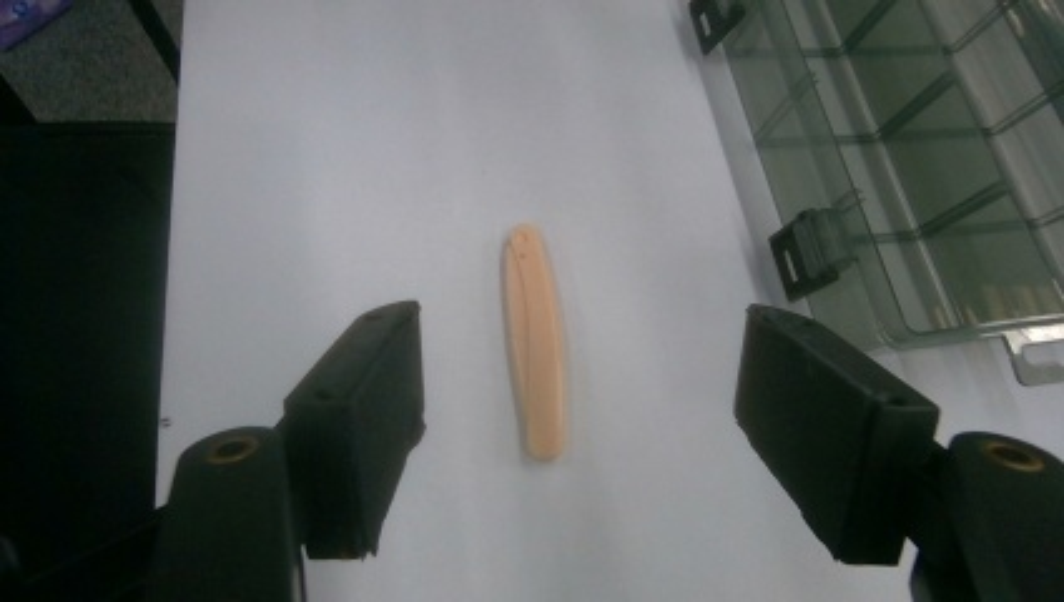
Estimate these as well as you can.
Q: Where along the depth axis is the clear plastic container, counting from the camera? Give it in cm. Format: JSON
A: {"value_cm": 21.8}
